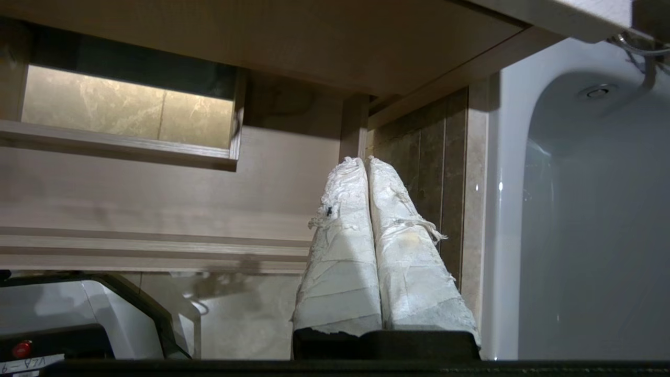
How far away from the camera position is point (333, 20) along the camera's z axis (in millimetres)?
396

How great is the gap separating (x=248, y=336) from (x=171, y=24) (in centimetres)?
84.7

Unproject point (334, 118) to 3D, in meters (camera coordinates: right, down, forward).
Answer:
(-0.002, -0.173, 0.821)

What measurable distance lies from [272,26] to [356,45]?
0.375ft

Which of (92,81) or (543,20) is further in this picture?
(92,81)

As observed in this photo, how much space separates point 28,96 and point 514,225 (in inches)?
36.11

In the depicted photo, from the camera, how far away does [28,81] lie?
0.617 m

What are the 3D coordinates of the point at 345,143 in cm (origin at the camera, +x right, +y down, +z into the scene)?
(2.4, -10.7, 78.5)

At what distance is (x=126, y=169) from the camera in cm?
62.0

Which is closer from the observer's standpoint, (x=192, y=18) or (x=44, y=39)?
(x=192, y=18)

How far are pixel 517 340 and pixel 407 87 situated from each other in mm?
482

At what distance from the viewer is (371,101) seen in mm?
730

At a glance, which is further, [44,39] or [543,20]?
[44,39]

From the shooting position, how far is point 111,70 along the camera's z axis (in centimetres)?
66.2

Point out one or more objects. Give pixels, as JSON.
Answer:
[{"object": "white tub", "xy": [585, 220]}]

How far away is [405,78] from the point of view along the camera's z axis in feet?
1.834

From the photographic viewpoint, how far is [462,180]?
0.594 metres

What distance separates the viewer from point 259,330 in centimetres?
99.2
